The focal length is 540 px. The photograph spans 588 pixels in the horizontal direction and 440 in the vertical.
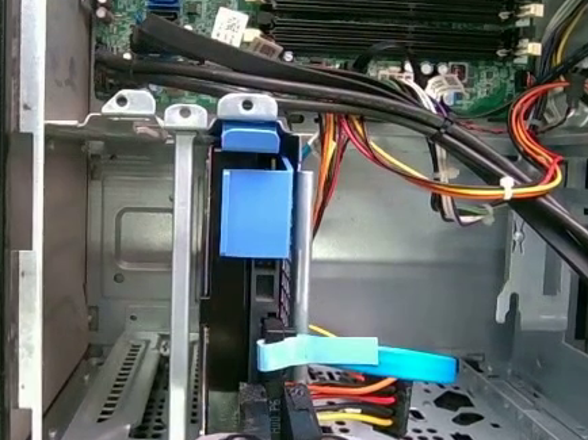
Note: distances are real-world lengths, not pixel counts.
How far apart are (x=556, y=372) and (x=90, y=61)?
0.977ft

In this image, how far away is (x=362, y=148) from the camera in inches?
9.57

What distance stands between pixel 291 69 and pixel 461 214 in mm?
126

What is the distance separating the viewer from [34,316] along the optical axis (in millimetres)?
143

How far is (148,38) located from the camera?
0.23 meters

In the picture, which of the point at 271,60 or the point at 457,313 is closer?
the point at 271,60

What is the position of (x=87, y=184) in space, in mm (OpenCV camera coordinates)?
(-118, -20, 296)

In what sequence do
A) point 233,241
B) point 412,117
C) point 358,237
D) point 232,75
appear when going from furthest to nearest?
point 358,237, point 412,117, point 232,75, point 233,241

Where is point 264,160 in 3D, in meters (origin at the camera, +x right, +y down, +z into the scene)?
(-0.009, -0.019, 0.166)

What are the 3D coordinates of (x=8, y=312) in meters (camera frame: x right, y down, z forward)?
(-0.076, 0.025, 0.137)

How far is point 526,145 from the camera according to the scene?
0.879 feet

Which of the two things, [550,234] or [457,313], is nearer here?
[550,234]

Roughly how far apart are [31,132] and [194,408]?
101 mm

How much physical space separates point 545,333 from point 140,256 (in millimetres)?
228

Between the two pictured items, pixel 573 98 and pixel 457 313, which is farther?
pixel 457 313

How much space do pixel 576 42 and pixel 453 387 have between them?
0.21 meters

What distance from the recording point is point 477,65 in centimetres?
30.9

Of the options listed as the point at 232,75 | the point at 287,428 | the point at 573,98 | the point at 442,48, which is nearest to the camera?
the point at 287,428

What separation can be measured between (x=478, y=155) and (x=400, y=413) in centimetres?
11.7

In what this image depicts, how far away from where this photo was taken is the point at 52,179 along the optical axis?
22.7cm

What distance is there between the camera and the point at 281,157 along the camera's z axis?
168 mm

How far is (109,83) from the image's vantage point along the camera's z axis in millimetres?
273

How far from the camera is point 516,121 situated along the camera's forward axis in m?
0.28
